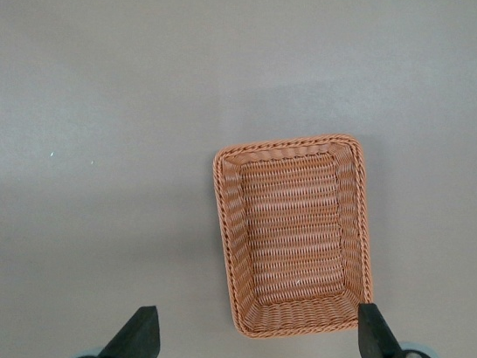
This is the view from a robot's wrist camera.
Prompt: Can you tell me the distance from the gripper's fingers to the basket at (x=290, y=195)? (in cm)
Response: 44.9 cm

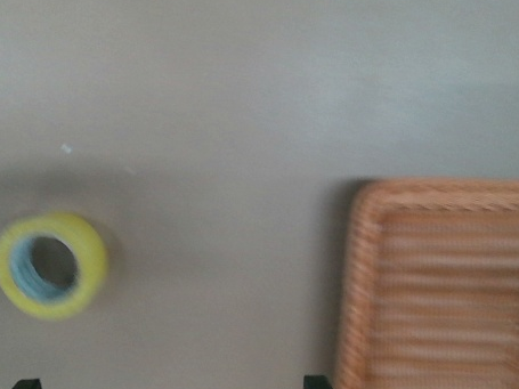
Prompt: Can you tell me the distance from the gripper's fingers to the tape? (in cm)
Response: 34.4 cm

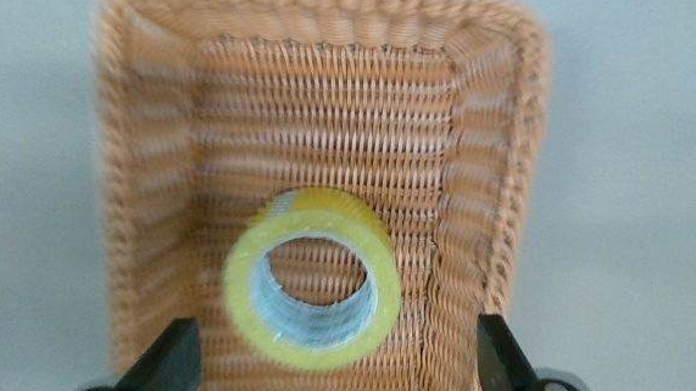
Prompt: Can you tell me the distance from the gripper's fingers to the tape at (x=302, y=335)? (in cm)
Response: 16.1 cm

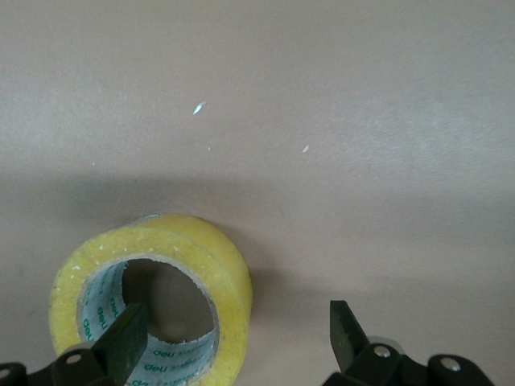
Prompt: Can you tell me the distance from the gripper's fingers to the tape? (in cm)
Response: 7.9 cm

